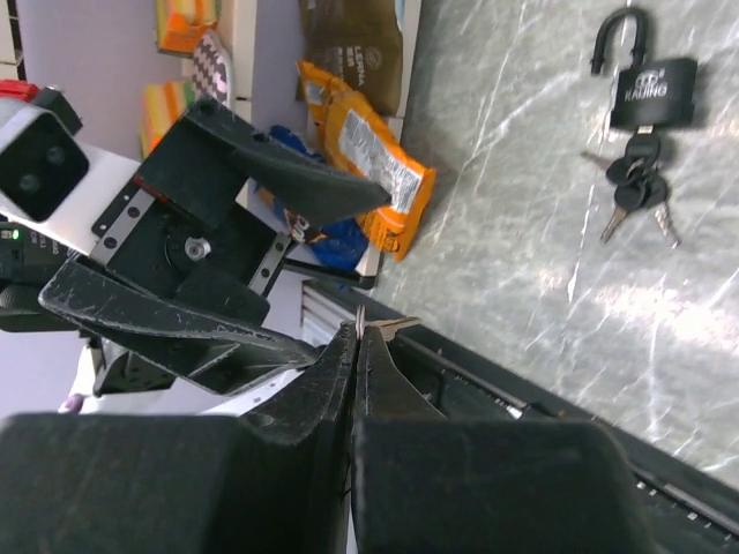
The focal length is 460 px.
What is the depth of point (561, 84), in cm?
43.0
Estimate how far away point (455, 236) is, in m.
0.562
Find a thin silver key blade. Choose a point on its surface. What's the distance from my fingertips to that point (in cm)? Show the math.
Where the fingertips would meet: at (361, 331), depth ≈ 14.9 cm
Thin silver key blade: at (663, 216), depth ≈ 36.9 cm
Ahead = object depth - fingertip depth = 36.9 - 14.9 = 22.0 cm
Right of the fingertips ≈ 24.0 cm
Down from the fingertips ≈ -6.6 cm
Distance = √(ahead² + right² + down²) = √(22.0² + 24.0² + (-6.6)²) = 33.2 cm
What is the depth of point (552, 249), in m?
0.455
